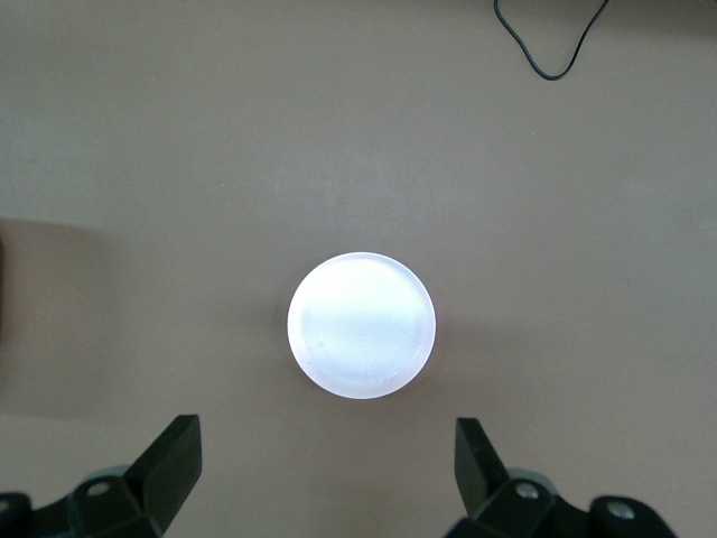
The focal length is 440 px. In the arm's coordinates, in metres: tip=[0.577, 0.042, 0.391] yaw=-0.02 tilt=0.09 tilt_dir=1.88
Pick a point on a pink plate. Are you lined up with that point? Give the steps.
Pink plate: pixel (362, 324)
Spot straight below the gripper: (359, 308)
Error right in the image ≈ 0.003 m
Error up in the image ≈ -0.021 m
Image right, in the arm's axes = (cos(yaw), sin(yaw)) = (cos(-0.02), sin(-0.02)) = (1.000, -0.020)
Image up, in the arm's axes = (-sin(yaw), cos(yaw)) = (0.020, 1.000)
Move = error right × image right + error up × image up = 0.003 × (1.000, -0.020) + (-0.021) × (0.020, 1.000) = (0.003, -0.021) m
New position = tip + move = (0.577, 0.042) + (0.003, -0.021) = (0.580, 0.021) m
Distance to move = √(0.003² + (-0.021)²) = 0.021 m
Lined up (within 0.02 m)? 0.021 ≥ 0.02, so no
